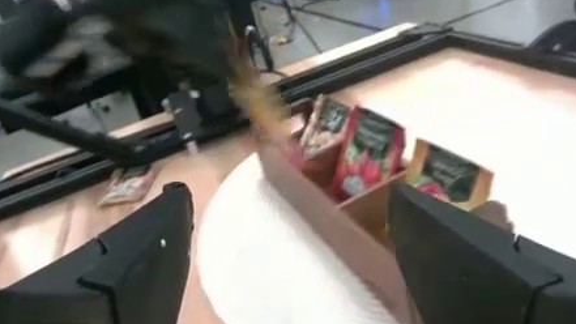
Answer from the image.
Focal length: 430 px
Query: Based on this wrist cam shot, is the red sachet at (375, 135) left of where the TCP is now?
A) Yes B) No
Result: B
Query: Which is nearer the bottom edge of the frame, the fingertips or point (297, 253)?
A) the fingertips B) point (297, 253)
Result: B
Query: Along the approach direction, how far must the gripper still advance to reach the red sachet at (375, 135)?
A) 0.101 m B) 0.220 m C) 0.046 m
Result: B
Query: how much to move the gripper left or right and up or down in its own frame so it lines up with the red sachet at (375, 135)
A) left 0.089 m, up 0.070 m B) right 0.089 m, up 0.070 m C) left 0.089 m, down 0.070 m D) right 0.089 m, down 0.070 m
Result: D
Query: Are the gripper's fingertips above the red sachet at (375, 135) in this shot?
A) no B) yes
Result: A
